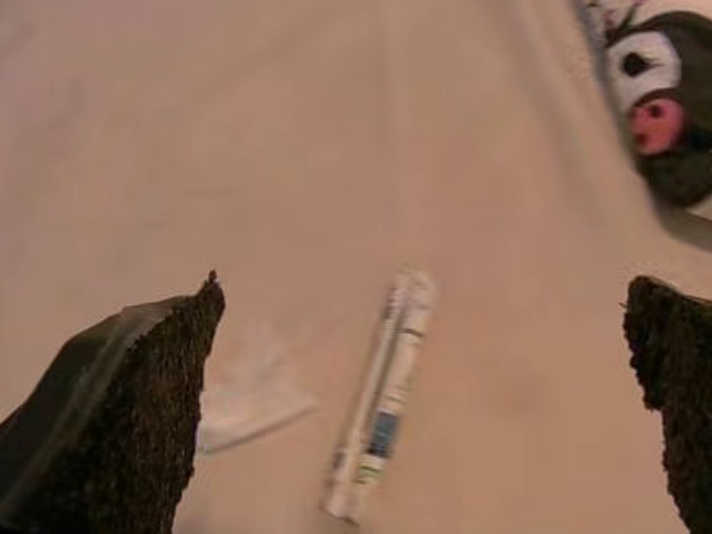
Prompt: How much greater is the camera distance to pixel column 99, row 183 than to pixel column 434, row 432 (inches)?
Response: approx. 4.1 in

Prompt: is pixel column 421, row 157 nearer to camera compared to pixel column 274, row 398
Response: no

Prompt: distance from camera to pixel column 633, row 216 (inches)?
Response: approx. 16.8 in

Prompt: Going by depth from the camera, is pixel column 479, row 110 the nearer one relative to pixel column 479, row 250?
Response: no

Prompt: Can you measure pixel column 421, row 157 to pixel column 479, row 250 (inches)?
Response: approx. 3.4 in

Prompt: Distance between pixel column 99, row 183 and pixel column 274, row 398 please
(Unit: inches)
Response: approx. 8.3 in

